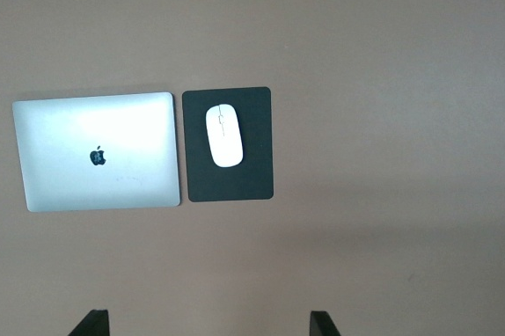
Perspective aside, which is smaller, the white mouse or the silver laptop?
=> The white mouse.
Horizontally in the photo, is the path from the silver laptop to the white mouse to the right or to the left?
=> Right.
